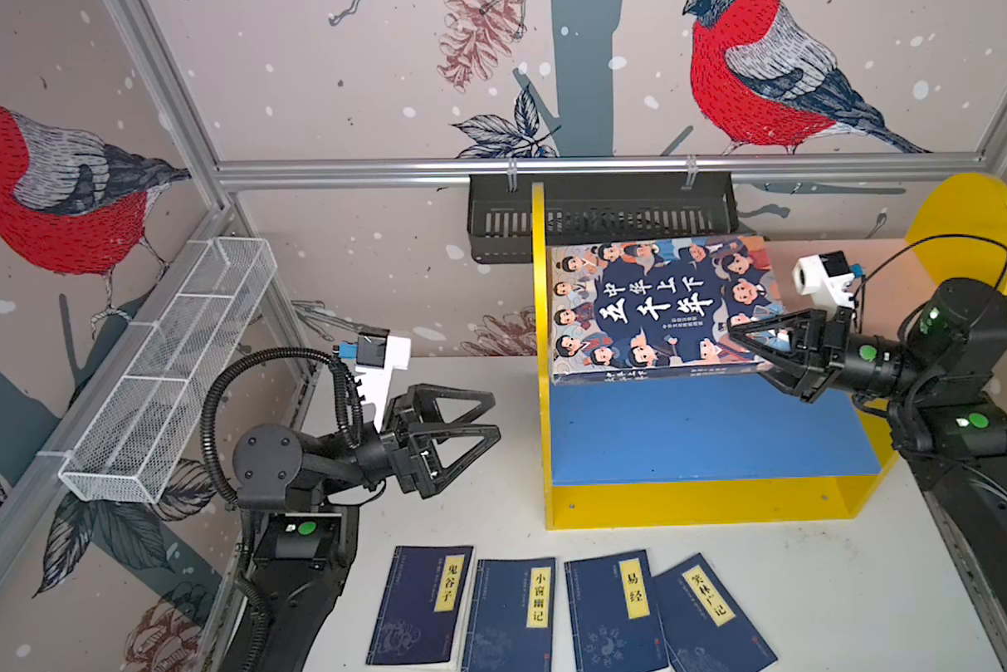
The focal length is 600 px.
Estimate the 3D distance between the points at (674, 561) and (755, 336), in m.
0.46
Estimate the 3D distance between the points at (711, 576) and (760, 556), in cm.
9.3
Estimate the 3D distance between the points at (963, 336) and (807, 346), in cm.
12.2
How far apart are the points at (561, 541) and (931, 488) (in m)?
0.57
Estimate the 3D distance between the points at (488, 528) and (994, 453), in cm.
70.3
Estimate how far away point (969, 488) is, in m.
0.49
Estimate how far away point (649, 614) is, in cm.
86.5
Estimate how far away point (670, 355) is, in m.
0.60
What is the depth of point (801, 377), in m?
0.57
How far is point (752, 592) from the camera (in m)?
0.91
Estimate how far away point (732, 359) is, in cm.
59.1
